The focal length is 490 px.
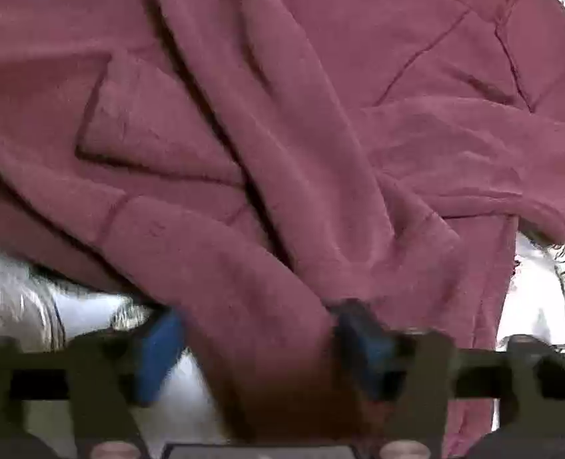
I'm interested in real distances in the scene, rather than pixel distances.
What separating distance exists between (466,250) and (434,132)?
0.333ft

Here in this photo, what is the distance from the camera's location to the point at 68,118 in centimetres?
22.1

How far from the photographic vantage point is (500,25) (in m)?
0.387

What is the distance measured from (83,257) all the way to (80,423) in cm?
9.9

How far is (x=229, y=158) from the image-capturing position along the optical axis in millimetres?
235

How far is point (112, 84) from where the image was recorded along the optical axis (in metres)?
0.240

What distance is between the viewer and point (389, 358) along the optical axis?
0.316 feet

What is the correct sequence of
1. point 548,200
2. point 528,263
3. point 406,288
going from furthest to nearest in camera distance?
point 548,200 → point 528,263 → point 406,288

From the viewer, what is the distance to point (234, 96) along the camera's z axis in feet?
0.843

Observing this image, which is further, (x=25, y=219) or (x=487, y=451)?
(x=25, y=219)

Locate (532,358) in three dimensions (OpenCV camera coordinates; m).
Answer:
(0.046, 0.025, 0.082)

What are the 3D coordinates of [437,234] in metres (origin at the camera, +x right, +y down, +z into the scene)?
(0.071, 0.003, 0.220)

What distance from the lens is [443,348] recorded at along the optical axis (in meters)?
0.089

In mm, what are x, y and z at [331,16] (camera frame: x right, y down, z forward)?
(40, -166, 361)

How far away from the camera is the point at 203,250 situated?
14.6 centimetres

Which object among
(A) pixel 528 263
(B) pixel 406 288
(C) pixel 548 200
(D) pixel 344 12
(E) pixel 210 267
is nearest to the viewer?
(E) pixel 210 267

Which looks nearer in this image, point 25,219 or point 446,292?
point 25,219

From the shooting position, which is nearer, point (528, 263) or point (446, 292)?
point (446, 292)

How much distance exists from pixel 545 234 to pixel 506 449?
0.864 feet

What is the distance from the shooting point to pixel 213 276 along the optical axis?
143 millimetres

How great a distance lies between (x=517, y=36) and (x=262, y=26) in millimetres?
245

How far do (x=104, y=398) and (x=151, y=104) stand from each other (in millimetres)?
200

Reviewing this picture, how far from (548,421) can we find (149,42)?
0.945 feet
